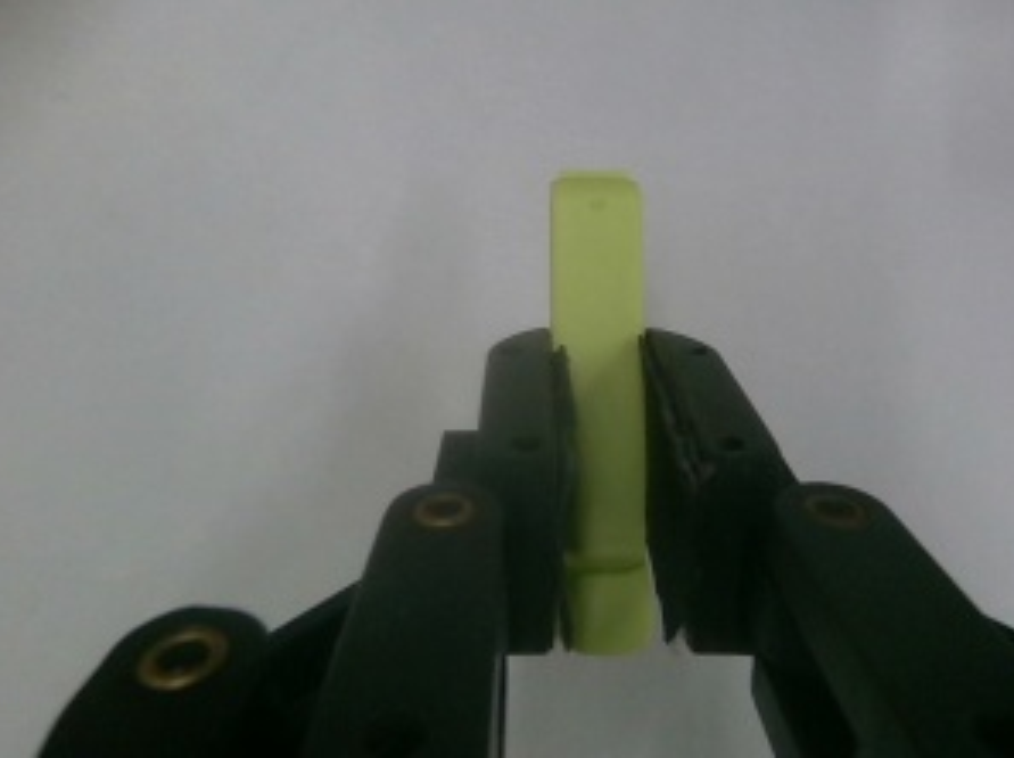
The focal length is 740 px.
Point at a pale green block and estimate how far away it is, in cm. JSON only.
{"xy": [599, 288], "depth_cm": 8.8}
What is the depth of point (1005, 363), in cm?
16.8
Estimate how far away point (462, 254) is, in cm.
16.8
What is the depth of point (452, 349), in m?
0.158
